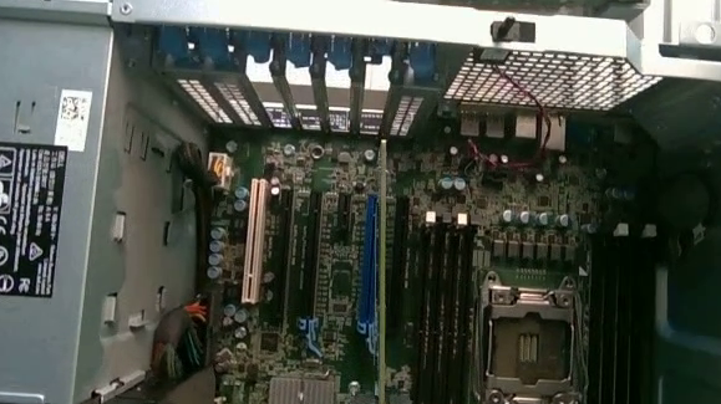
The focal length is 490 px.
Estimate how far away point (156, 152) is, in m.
0.268
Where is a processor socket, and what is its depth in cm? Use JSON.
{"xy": [528, 347], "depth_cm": 34.6}
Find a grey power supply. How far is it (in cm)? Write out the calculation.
Position in the image: (35, 216)
Opposite edges: (82, 24), (82, 402)
Size in pixels = 402 - 24 = 378 px
True size ≈ 16.3 cm
Distance from the camera = focal length * true size / size in pixels = 490 * 16.3 / 378 = 21.1 cm
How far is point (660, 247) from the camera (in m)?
0.351
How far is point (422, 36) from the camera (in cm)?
21.0
